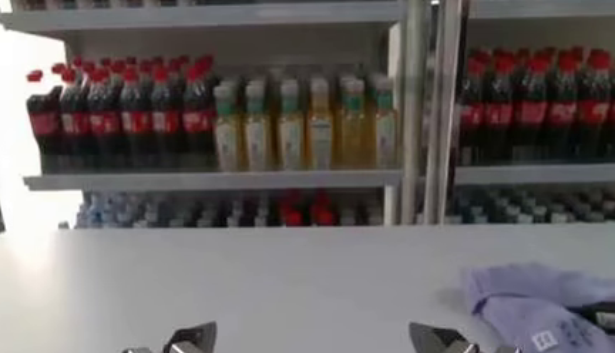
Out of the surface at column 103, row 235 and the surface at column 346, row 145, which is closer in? The surface at column 103, row 235.
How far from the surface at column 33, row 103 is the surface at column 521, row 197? 124.2cm.
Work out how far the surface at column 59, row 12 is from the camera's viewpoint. 101.4cm.
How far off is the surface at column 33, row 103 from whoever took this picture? 105.3cm.
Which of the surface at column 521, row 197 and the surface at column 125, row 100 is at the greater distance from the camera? The surface at column 521, row 197.
